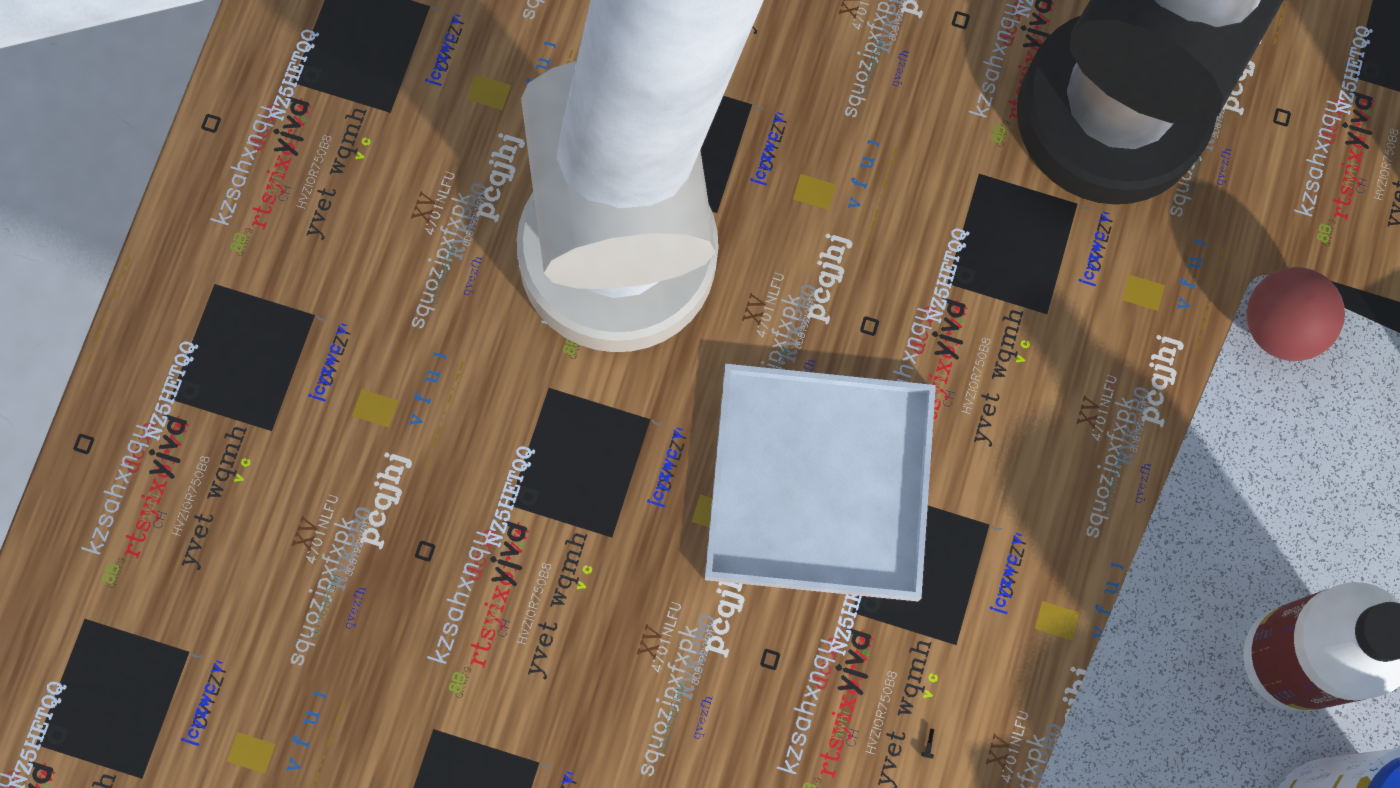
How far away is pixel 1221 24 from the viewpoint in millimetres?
999

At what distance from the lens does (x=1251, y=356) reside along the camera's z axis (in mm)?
1177

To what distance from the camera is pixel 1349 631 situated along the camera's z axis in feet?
3.317

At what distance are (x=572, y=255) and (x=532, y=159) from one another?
2.55 inches

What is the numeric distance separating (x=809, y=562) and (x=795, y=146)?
26.3 cm

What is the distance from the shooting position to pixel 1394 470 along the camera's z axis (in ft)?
3.818

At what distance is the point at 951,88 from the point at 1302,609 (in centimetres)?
39.0

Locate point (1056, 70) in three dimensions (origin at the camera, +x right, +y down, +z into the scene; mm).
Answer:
(220, -199, 1179)

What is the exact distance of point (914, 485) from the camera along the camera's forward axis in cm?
114.7

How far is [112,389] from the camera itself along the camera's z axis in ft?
3.749

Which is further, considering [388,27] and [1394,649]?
[388,27]

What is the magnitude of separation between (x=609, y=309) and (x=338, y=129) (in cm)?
21.3

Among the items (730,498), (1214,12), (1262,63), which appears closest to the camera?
(1214,12)

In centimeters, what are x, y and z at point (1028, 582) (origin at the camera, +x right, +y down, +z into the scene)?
(19.6, 11.2, 113.9)

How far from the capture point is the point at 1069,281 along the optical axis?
118.4 cm

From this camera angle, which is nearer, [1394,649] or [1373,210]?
[1394,649]

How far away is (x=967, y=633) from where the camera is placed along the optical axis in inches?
44.49

